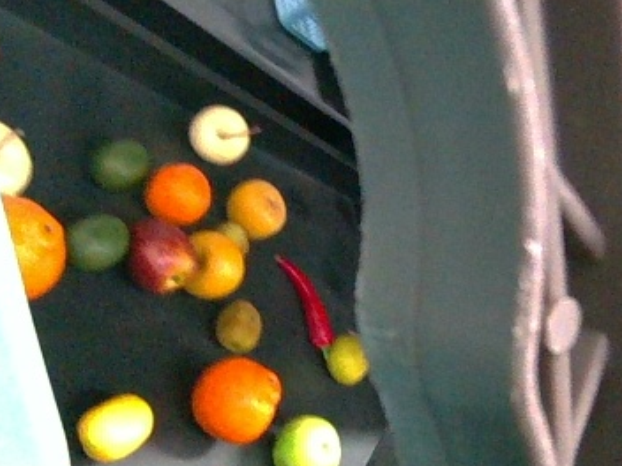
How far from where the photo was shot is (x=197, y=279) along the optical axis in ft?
2.72

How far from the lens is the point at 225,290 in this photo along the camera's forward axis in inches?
33.44

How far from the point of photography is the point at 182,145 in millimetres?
988

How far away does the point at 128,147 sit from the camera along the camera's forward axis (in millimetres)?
830

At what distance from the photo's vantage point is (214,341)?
2.846 feet

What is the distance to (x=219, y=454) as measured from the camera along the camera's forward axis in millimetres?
796

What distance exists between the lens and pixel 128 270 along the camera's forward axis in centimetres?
80.1

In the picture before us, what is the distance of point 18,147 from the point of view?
66.8cm

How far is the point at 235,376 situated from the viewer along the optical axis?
76.3 cm
